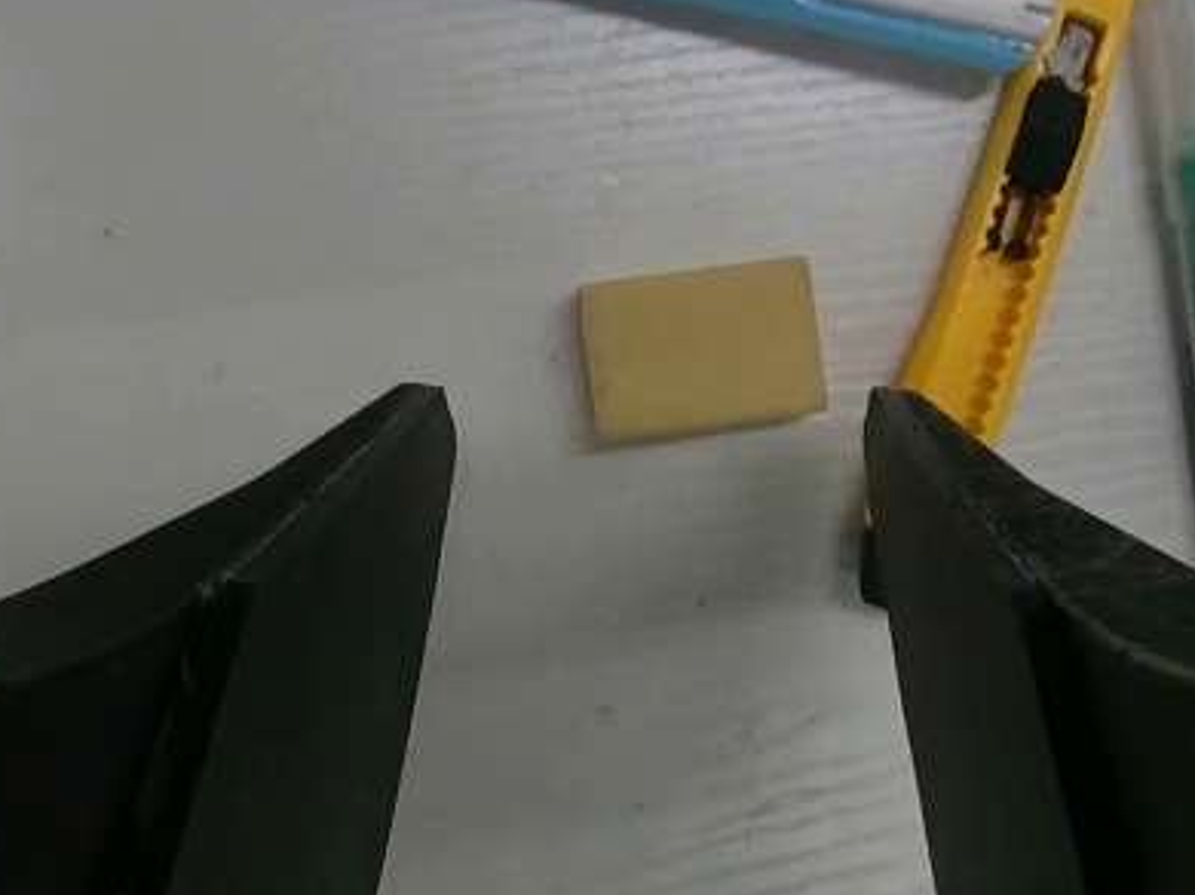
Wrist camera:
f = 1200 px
After a horizontal flip of the picture, would the beige eraser sit further to the left or right than the yellow cutter?
a: right
b: left

a

Pick the item nearer the photo's left edge: the beige eraser or the yellow cutter?
a: the beige eraser
b: the yellow cutter

a

